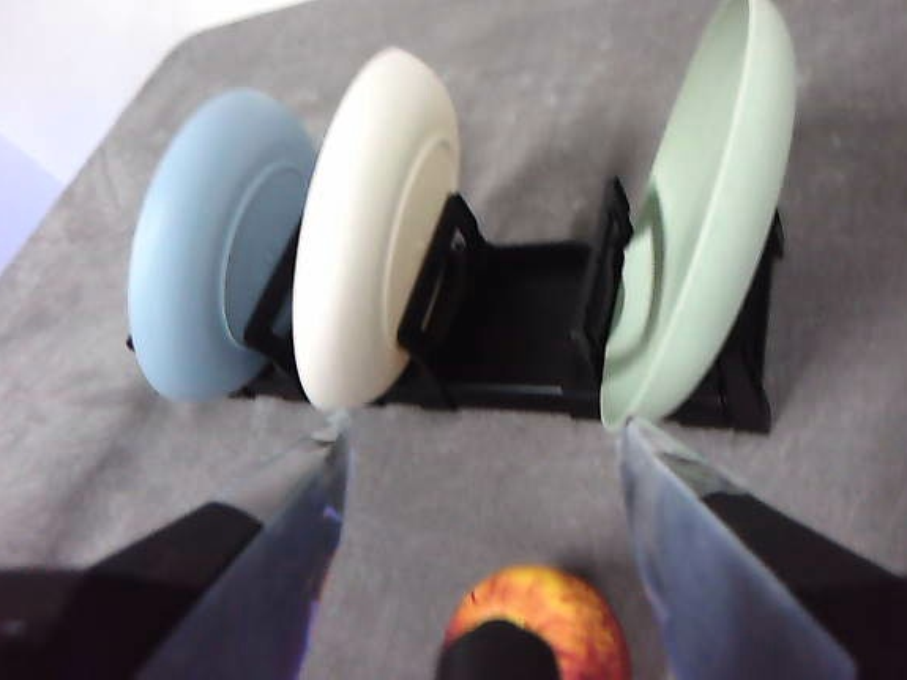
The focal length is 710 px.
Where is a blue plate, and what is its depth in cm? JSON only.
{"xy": [215, 246], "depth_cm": 38.8}
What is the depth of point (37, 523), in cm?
54.2
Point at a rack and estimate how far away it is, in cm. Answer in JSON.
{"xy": [522, 310], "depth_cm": 45.0}
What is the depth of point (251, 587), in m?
0.087
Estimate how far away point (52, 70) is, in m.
1.152
